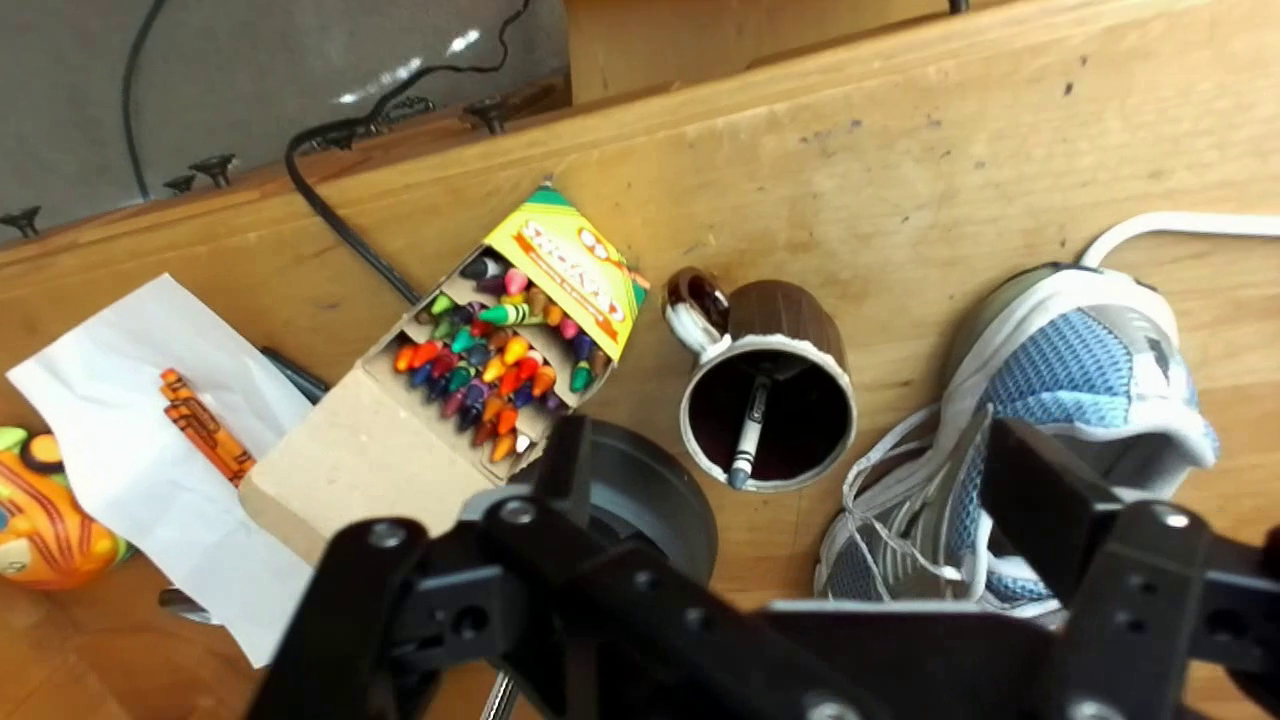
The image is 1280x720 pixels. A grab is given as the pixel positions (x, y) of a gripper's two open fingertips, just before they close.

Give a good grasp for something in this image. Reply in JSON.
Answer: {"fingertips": [[675, 379], [860, 342]]}

